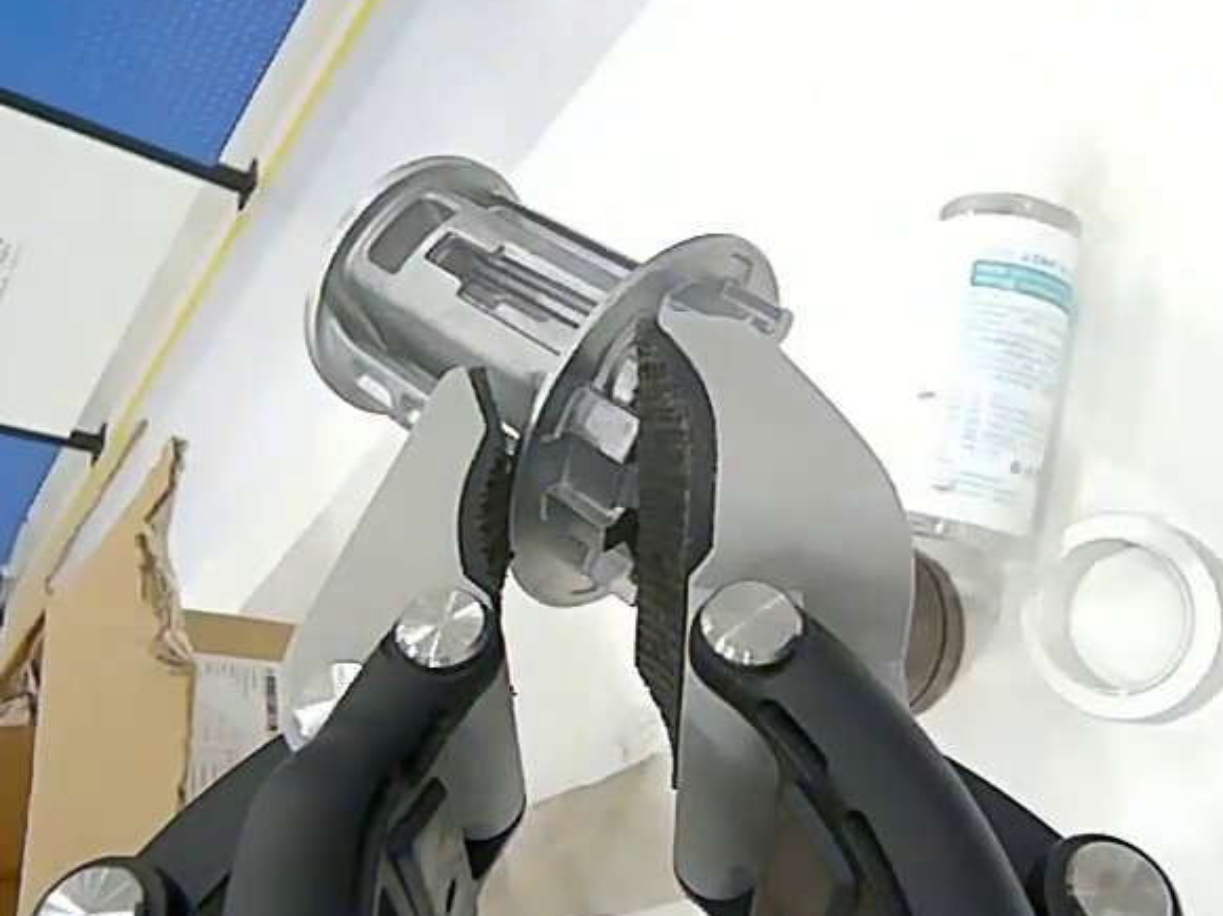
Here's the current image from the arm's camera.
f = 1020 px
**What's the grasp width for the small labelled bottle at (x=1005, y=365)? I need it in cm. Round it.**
3 cm.

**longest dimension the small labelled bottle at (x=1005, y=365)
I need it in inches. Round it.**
4 in.

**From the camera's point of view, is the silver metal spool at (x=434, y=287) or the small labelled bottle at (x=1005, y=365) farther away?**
The small labelled bottle.

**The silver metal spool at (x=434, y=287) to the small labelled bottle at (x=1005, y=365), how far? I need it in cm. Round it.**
16 cm.

